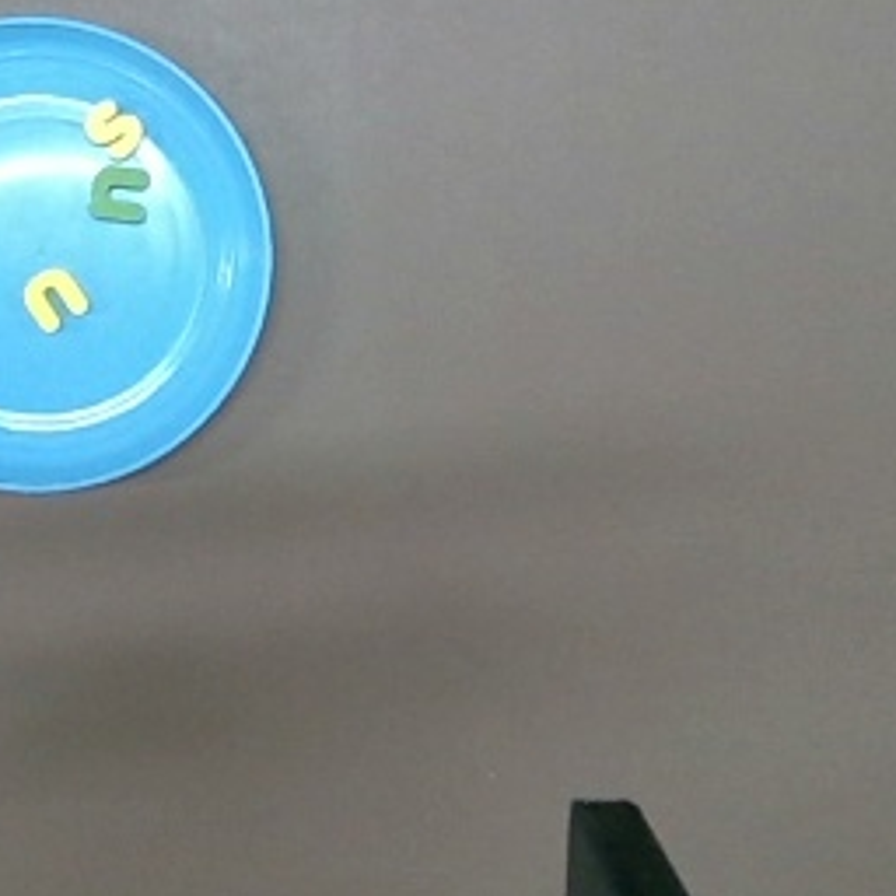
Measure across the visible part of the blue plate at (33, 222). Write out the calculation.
True size ≈ 19.9 cm
Opposite edges: (35, 19), (35, 491)
Size in pixels = 491 - 19 = 472 px
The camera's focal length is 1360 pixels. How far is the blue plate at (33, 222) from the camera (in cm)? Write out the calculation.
Distance from the camera = focal length · true size / size in pixels = 1360 · 19.9 / 472 = 57.3 cm
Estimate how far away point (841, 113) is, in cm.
59.6
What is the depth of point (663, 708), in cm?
61.1
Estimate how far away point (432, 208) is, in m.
0.59
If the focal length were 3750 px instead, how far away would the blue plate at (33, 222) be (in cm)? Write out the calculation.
Distance from the camera = focal length · true size / size in pixels = 3750 · 19.9 / 472 = 158.1 cm
